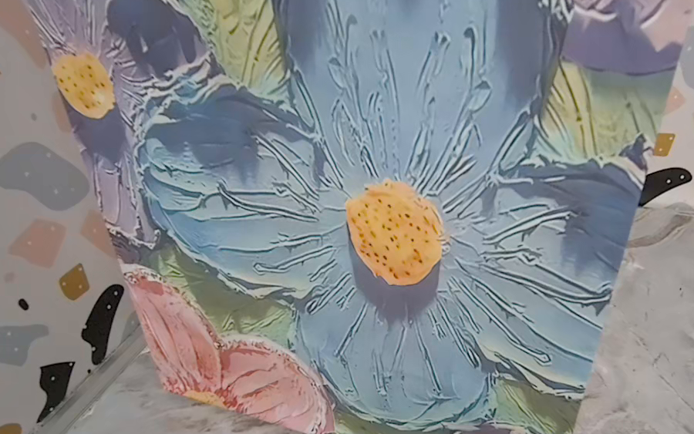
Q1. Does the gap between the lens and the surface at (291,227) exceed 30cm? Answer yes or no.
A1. No.

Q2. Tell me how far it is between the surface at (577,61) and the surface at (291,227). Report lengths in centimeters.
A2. 11.2

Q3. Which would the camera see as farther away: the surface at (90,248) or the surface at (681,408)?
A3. surface at (90,248)

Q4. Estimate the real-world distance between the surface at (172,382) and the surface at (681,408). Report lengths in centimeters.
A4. 27.2

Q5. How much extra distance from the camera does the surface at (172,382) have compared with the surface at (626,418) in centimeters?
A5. 4.4

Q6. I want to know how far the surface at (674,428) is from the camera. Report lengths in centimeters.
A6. 22.9

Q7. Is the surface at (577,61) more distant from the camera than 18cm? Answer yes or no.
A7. No.

